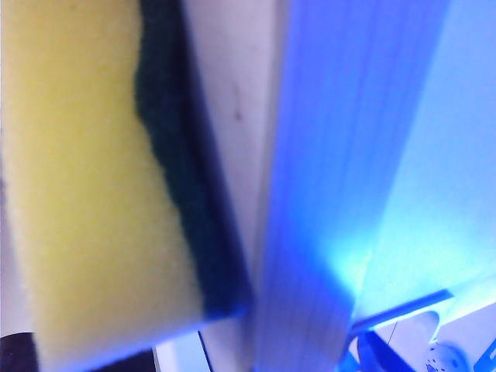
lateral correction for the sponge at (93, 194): Left
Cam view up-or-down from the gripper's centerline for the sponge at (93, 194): Up
